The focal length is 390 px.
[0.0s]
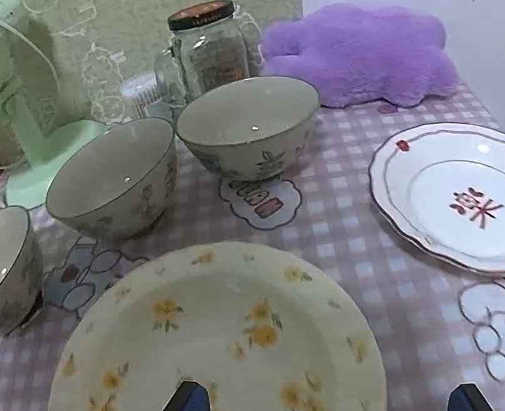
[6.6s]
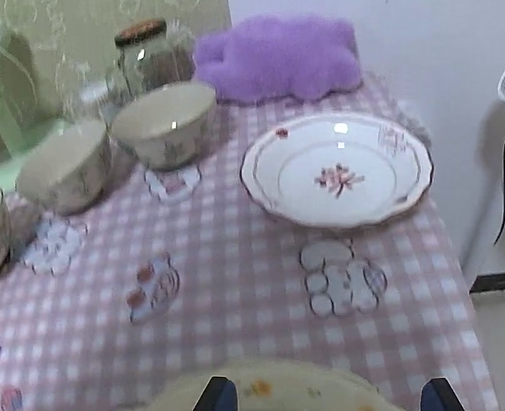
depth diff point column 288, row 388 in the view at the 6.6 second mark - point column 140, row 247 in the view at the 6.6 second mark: -168 millimetres.
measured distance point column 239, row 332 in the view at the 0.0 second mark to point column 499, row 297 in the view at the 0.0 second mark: 179 millimetres.
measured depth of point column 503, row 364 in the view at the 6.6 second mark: 823 millimetres.
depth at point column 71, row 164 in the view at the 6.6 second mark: 446 millimetres.
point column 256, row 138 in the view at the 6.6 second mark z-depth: 458 millimetres.
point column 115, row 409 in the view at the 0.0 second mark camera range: 208 millimetres.
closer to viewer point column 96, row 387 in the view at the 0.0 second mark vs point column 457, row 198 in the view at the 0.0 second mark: Point column 96, row 387 in the view at the 0.0 second mark.
